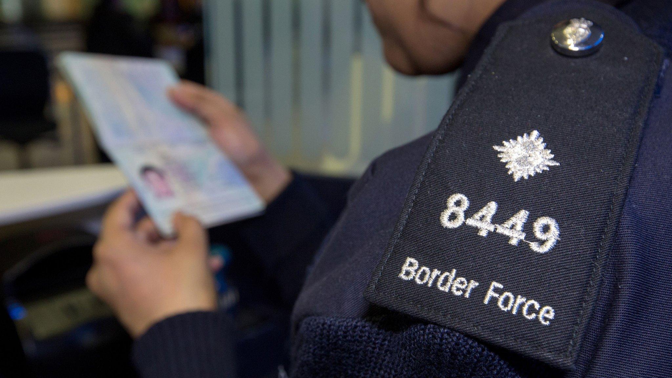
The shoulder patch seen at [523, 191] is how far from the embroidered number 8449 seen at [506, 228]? Looks like 1.4 cm.
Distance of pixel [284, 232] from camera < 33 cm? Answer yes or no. No.
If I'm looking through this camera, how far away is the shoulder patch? The depth is 24.8 cm.
